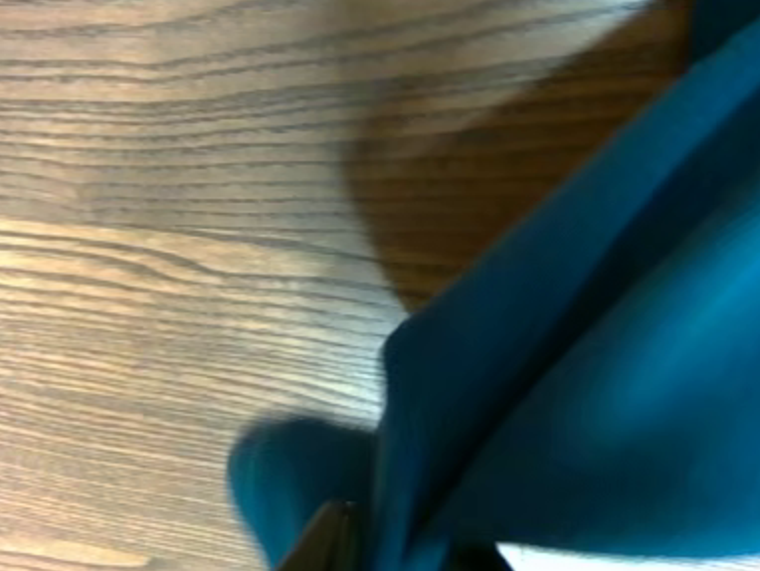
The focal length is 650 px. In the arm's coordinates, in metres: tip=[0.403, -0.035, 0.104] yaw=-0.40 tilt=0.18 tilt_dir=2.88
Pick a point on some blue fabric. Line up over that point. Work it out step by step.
Blue fabric: pixel (713, 375)
Going straight down, the gripper lands at: (465, 250)
Error right in the picture ≈ 0.064 m
Error up in the picture ≈ -0.013 m
Picture right, in the arm's axes = (cos(yaw), sin(yaw)) = (cos(-0.40), sin(-0.40)) = (0.921, -0.389)
Picture up, in the arm's axes = (-sin(yaw), cos(yaw)) = (0.389, 0.921)
Move = error right · picture right + error up · picture up = 0.064 · (0.921, -0.389) + (-0.013) · (0.389, 0.921) = (0.054, -0.037) m
Target = tip + move = (0.403, -0.035) + (0.054, -0.037) = (0.457, -0.072) m
Distance to move = √(0.054² + (-0.037)²) = 0.065 m
Lined up before moving (within 0.02 m)? 0.065 ≥ 0.02, so no
